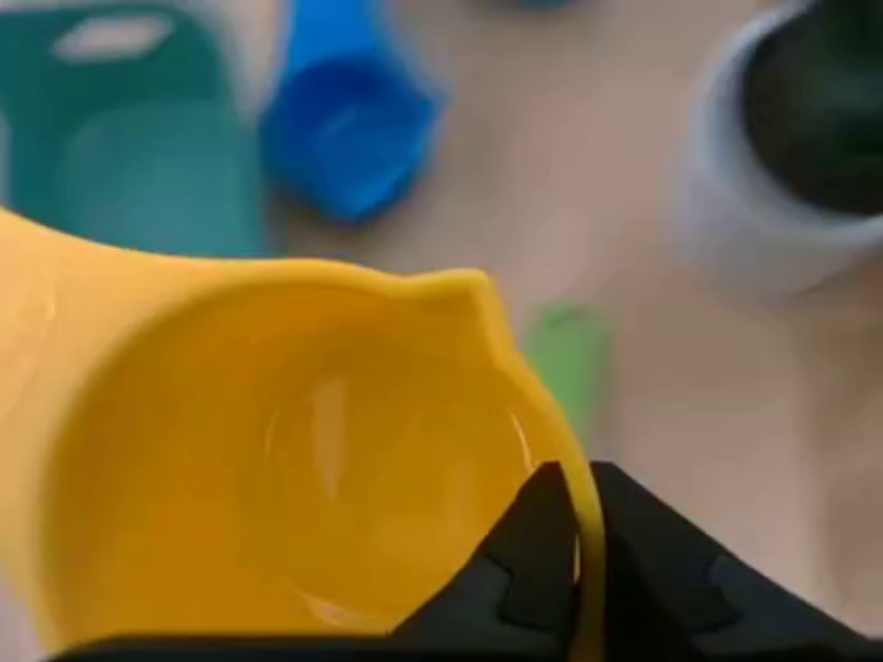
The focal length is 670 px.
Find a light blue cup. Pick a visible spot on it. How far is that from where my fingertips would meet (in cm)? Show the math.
Where the fingertips would meet: pixel (582, 490), depth: about 10.9 cm
Light blue cup: pixel (351, 111), depth: about 29.8 cm
Ahead = object depth - fingertip depth = 29.8 - 10.9 = 18.9 cm
Right of the fingertips: about -8.4 cm
Down from the fingertips: about -13.6 cm
Total distance = sqrt(ahead^2 + right^2 + down^2) = sqrt(18.9^2 + (-8.4)^2 + (-13.6)^2) = 24.8 cm
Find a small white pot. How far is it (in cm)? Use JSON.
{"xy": [769, 243], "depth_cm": 25.0}
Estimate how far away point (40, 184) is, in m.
0.281
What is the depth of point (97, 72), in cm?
27.5
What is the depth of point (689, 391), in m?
0.297
